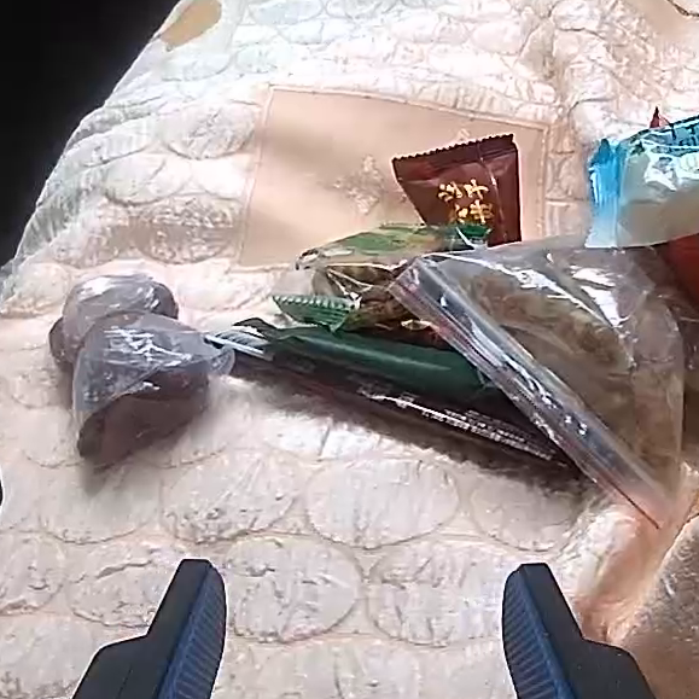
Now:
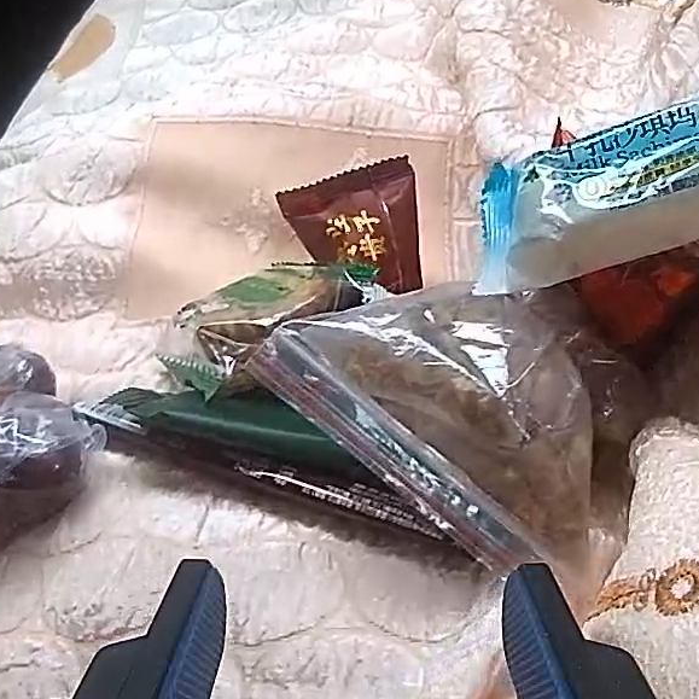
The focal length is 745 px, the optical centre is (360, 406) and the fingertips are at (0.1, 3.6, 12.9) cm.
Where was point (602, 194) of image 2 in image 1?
out of view
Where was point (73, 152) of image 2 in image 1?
[191, 111]
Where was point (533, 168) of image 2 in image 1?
[638, 143]
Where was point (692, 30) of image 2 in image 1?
out of view
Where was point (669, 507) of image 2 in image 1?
out of view
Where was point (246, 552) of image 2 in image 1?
[368, 466]
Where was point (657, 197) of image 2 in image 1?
out of view
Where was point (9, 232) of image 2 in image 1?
[128, 178]
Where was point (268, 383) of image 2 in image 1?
[411, 306]
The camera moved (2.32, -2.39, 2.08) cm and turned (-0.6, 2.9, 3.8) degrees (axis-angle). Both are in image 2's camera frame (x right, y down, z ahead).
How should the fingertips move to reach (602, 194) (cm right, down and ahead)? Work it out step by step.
In image 1: out of view, so can't triangulate
Estimated depth ≈ 17.3 cm
Right of the camera ≈ 6.0 cm
Down from the camera ≈ -5.3 cm
From the fingertips = (right, down, depth) - fingertips = (6.0, -5.3, 17.3) - (0.1, 3.6, 12.9) = (5.9, -8.9, 4.4) cm
Between the fingers? no
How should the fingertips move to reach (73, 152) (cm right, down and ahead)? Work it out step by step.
In image 1: (191, 111)
Lens distortion: too large to triangulate
Estimated depth ≈ 30.1 cm
Right of the camera ≈ -12.9 cm
Down from the camera ≈ -11.3 cm
From the fingertips = (right, down, depth) - fingertips = (-12.9, -11.3, 30.1) - (0.1, 3.6, 12.9) = (-13.0, -14.9, 17.2) cm
Between the fingers? no
